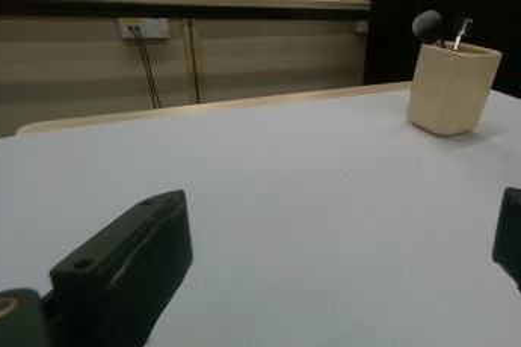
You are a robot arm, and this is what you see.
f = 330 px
**Please tell me the depth of the cup as seen from the camera. Answer in cm.**
39.5 cm

**How wide do my fingers need to spread to hold the cup? Answer in cm.**
9.8 cm

